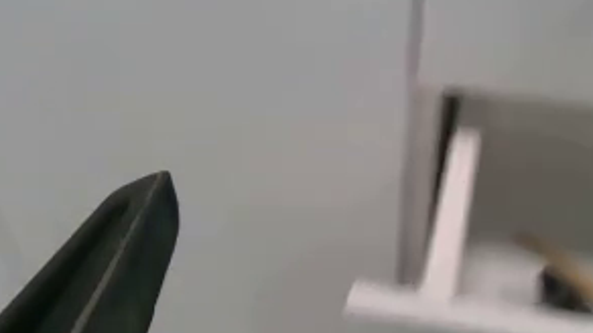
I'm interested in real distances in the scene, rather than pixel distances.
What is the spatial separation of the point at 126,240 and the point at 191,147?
430 millimetres

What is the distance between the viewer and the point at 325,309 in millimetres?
599

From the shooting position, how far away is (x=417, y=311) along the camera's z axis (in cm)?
25.7

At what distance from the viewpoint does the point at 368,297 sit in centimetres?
26.8

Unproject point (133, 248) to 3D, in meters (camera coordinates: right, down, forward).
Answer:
(-0.026, 0.013, 0.109)

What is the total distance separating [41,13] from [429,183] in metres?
0.305

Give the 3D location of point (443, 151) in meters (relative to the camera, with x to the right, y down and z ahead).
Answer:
(0.115, -0.012, 0.501)

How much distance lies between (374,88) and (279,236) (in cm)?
16.9

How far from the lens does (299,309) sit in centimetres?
60.9

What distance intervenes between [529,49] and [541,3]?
3.1 centimetres

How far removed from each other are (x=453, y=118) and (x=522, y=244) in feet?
0.480

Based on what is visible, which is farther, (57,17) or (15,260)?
(15,260)

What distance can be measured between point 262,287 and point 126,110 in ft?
0.640

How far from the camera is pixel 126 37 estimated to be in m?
0.494

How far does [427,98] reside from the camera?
45.0 centimetres

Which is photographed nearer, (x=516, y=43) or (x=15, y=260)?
(x=516, y=43)

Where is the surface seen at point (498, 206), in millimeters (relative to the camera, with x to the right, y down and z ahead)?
(188, 36, 592)

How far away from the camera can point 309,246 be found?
1.836 ft

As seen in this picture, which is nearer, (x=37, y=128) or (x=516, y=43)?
(x=516, y=43)

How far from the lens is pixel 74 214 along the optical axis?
61.8cm

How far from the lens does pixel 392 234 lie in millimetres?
528
